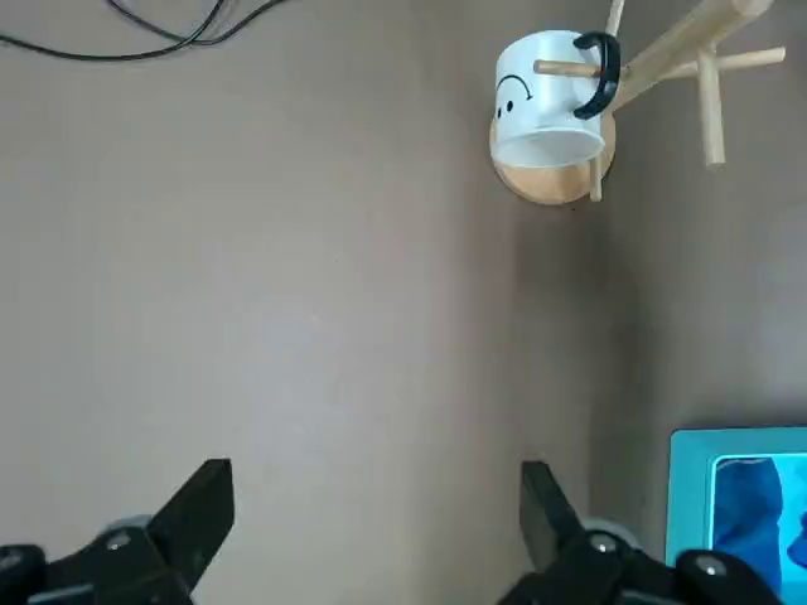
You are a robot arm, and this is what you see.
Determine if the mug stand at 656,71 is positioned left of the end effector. no
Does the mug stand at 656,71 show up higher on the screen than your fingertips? yes
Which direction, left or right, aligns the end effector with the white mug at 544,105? right
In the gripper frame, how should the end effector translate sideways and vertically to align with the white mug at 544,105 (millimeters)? 112 mm to the right and 180 mm up
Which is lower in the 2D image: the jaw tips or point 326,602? point 326,602
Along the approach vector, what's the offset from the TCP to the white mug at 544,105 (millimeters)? 250 mm
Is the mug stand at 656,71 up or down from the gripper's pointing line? up
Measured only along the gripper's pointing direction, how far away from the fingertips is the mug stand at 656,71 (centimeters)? 21.0 cm
